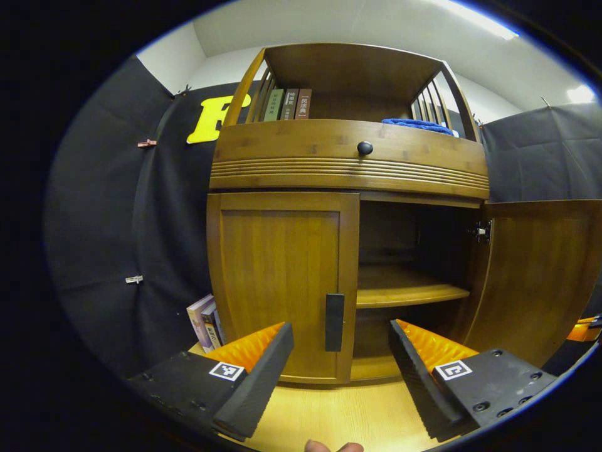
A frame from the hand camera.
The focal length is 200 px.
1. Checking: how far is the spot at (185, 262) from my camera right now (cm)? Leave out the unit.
80.3
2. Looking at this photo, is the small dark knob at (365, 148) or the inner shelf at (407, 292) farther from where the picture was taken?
inner shelf
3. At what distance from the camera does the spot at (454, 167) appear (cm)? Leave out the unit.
27.2
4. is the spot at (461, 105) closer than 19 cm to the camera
nope
